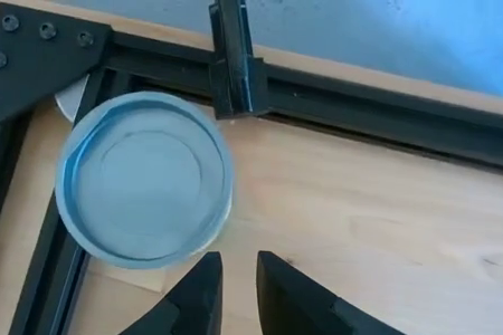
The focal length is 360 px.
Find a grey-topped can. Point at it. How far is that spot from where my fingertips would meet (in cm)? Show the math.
Where the fingertips would meet: pixel (235, 268), depth ≈ 11.0 cm
Grey-topped can: pixel (145, 178), depth ≈ 13.2 cm
Forward = object depth - fingertip depth = 13.2 - 11.0 = 2.2 cm
Right of the fingertips ≈ -3.1 cm
Down from the fingertips ≈ -2.9 cm
Straight-line distance = √(forward² + right² + down²) = √(2.2² + (-3.1)² + (-2.9)²) = 4.8 cm
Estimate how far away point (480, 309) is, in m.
0.165
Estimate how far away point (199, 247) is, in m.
0.127
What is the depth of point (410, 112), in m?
0.166
